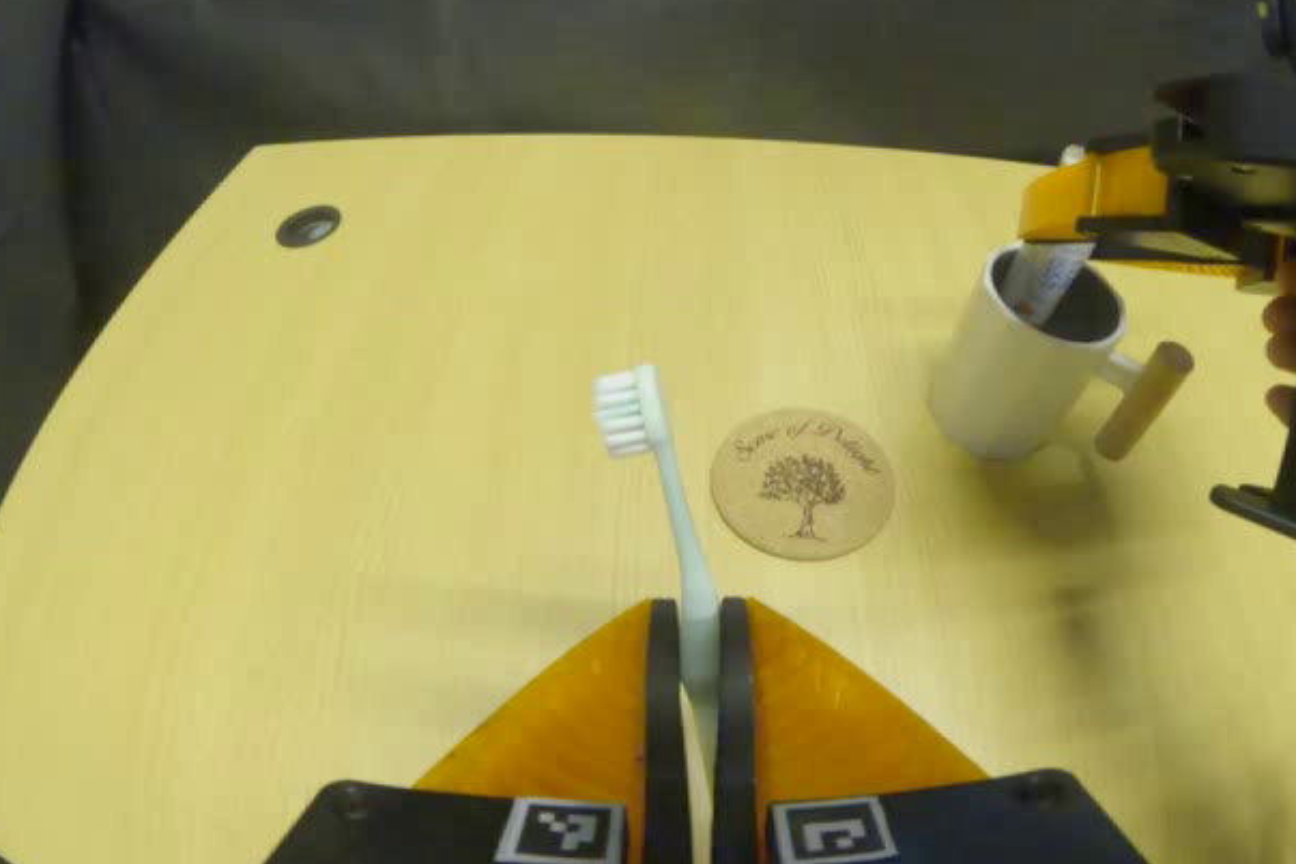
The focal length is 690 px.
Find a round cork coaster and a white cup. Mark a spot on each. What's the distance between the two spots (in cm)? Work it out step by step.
Round cork coaster: at (804, 471), depth ≈ 35.5 cm
White cup: at (1013, 370), depth ≈ 32.1 cm
Offset in the image plane ≈ 12.0 cm
Depth offset = 35.5 - 32.1 = 3.4 cm
Straight-line distance = √(offset in the image plane² + depth offset²) = √(12.0² + 3.4²) = 12.5 cm
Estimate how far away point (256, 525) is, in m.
0.310
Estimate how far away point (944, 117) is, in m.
0.619
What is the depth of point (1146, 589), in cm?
30.8
